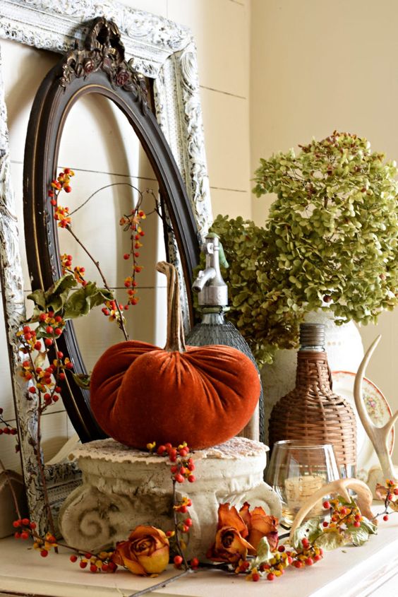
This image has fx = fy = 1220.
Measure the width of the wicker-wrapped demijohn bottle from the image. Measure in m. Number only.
0.11
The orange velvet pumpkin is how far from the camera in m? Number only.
1.43
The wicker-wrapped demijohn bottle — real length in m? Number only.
0.22
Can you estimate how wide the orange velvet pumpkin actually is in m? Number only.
0.20
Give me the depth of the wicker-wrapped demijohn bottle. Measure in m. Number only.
1.71
